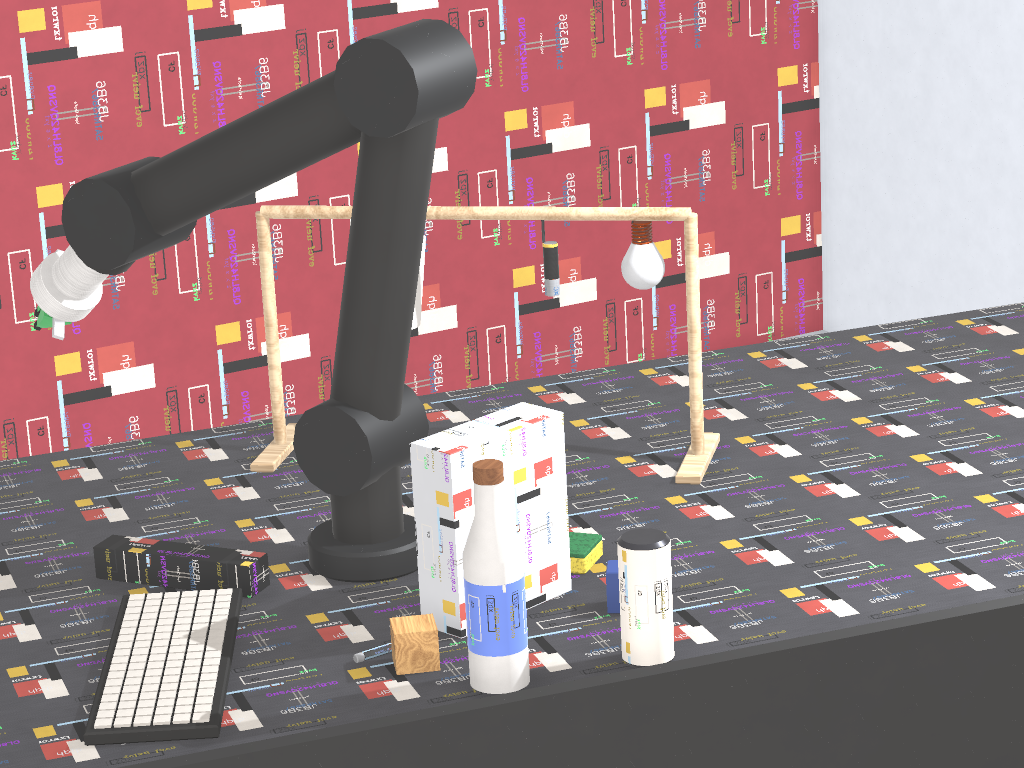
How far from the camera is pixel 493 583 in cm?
263.7

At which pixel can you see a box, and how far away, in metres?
(180, 565), 2.974 metres

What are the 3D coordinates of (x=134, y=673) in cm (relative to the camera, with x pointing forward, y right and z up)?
(272.5, -38.1, -29.2)

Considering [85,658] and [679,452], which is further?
[679,452]

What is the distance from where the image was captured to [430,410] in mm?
3547

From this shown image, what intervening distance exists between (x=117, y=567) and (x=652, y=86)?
375.4cm

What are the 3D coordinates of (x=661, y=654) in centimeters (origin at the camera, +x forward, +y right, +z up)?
(270.6, 15.0, -27.1)

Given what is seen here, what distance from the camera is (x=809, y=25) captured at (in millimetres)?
6737

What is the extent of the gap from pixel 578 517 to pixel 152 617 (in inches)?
21.31

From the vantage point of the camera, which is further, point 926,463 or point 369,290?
point 926,463

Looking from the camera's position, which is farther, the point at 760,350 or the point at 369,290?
the point at 760,350

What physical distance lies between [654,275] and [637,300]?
347.5cm

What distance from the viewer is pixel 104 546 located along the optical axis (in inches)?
118.72

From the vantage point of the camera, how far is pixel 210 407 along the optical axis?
6.212 metres

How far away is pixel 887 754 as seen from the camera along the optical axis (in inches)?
98.30

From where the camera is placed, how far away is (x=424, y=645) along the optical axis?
2724 millimetres

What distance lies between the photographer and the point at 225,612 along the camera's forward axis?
286.8cm

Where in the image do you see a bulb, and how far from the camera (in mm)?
[642, 258], 3220 mm

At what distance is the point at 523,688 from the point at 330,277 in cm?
366.2
